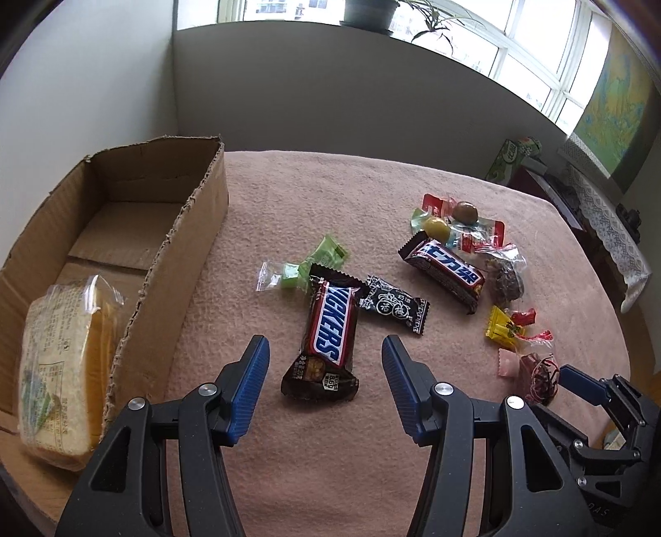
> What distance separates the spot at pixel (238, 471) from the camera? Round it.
about 10 centimeters
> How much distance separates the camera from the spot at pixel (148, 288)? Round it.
about 9 centimeters
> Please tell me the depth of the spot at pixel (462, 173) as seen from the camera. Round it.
about 82 centimeters
